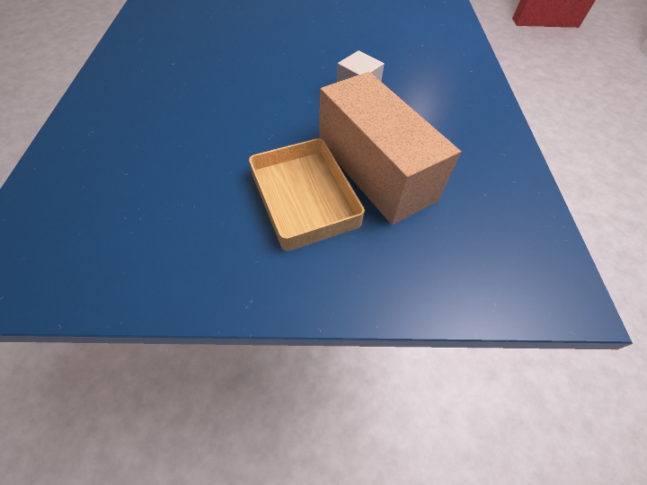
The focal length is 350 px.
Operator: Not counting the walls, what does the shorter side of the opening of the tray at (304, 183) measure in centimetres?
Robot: 12.0
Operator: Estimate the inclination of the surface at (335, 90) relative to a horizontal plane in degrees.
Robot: 0
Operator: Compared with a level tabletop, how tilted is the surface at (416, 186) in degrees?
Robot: 90
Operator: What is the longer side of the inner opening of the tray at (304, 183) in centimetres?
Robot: 16.3
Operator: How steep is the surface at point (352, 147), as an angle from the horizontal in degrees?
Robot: 90
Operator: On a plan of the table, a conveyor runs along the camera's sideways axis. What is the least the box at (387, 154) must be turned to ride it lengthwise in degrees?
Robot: 59
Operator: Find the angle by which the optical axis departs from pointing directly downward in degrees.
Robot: 33
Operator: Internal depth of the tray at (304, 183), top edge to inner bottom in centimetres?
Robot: 2.9
